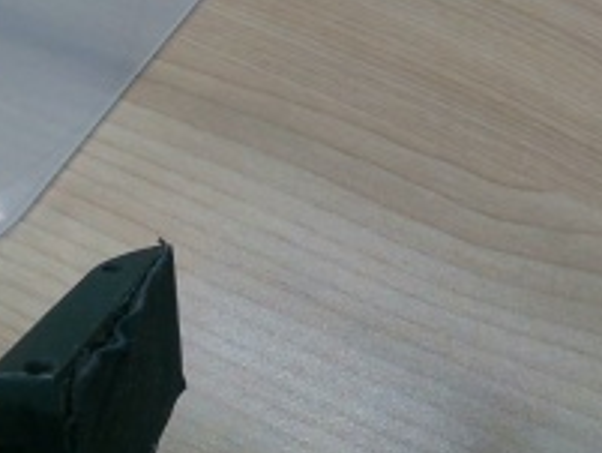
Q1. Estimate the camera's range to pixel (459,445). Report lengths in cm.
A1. 13.2

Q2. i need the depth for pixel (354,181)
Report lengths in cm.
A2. 16.1

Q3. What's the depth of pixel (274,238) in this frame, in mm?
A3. 155

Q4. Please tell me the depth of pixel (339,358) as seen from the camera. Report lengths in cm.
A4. 14.1

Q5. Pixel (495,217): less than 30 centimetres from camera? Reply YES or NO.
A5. YES

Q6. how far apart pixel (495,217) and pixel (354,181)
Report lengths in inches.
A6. 1.4

